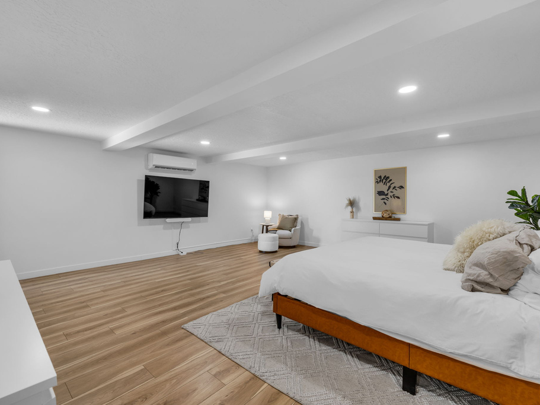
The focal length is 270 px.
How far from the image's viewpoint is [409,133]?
3.55 m

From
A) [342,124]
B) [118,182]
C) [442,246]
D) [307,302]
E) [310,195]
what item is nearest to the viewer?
[307,302]

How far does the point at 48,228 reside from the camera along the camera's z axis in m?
4.32

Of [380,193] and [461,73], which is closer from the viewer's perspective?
[461,73]

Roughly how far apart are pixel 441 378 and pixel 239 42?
2.53 meters

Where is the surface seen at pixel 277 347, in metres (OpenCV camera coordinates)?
(0.06, 1.24, 2.27)

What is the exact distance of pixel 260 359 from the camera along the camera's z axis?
6.90 ft

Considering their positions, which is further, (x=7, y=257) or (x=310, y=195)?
(x=310, y=195)

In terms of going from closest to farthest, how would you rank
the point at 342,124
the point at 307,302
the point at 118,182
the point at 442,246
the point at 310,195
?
the point at 307,302, the point at 442,246, the point at 342,124, the point at 118,182, the point at 310,195

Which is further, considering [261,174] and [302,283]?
[261,174]

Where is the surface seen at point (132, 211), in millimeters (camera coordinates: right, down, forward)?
(-2778, 179, 5335)

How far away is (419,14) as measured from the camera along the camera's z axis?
1368 millimetres

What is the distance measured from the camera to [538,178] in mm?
4295

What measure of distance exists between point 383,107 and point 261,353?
2.88 metres

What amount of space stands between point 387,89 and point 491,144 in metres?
3.47

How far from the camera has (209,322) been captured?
2701mm

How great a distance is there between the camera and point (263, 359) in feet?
6.93

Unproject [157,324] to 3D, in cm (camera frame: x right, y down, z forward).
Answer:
(-113, 123, 266)

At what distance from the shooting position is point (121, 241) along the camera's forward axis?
5.16 m

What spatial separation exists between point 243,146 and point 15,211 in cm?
383

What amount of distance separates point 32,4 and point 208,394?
2576 millimetres

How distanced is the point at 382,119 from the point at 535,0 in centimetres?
234

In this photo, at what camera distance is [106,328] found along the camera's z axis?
102 inches
